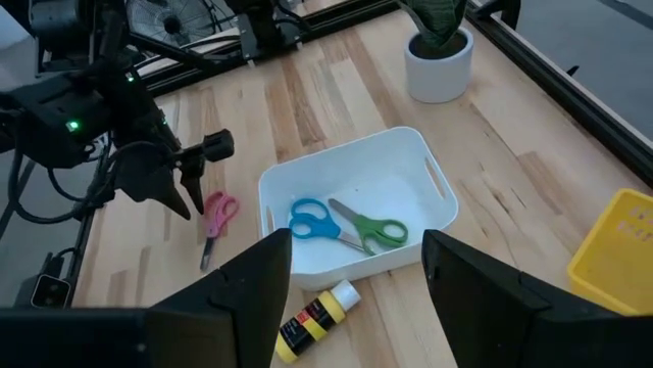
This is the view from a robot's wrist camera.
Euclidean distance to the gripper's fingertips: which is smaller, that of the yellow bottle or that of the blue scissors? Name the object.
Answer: the yellow bottle
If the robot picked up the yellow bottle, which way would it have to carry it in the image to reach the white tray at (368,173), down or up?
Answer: up
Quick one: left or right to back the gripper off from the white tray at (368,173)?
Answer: left
